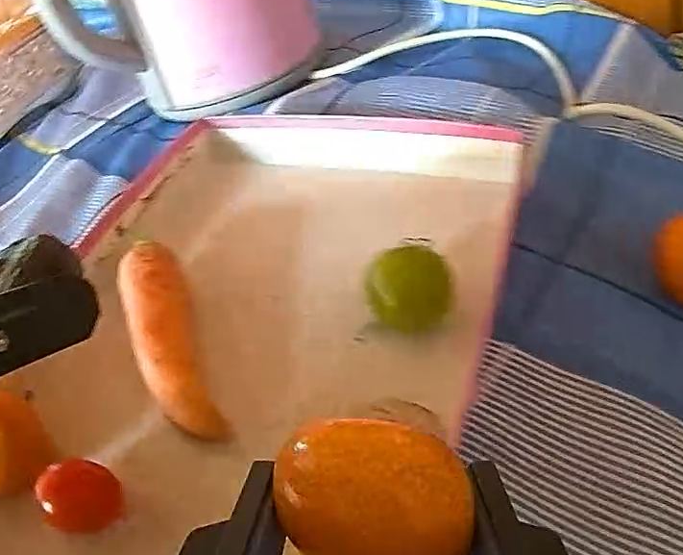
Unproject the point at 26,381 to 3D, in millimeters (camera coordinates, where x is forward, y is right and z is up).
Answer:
(234, -141, -44)

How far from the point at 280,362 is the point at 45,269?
0.102 meters

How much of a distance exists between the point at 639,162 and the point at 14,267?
10.53 inches

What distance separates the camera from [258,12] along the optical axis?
36.8cm

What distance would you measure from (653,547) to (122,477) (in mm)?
184

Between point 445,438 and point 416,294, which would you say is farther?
point 416,294

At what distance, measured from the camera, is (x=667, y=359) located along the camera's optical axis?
0.201 meters

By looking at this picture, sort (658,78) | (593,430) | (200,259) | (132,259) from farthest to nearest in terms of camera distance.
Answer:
(658,78)
(200,259)
(132,259)
(593,430)

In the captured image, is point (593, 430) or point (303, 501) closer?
point (303, 501)

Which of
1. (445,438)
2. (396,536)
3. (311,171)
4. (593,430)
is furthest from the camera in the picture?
(311,171)

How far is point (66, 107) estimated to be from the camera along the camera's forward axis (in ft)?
1.702

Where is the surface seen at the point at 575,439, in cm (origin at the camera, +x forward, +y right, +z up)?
(18.5, 8.0, -5.4)

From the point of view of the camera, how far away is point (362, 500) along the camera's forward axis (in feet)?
0.306

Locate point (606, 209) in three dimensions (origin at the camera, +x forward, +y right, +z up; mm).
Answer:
(259, 125, 34)

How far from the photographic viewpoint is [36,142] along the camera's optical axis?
47.0 cm

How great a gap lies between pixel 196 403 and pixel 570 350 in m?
0.140

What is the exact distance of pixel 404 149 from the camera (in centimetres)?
29.3

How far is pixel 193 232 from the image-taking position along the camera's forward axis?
0.976 ft

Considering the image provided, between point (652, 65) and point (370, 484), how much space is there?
15.18 inches

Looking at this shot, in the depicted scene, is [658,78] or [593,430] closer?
[593,430]

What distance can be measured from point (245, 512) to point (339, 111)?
0.290m

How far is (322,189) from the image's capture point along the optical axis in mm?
304

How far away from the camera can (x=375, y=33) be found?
465mm
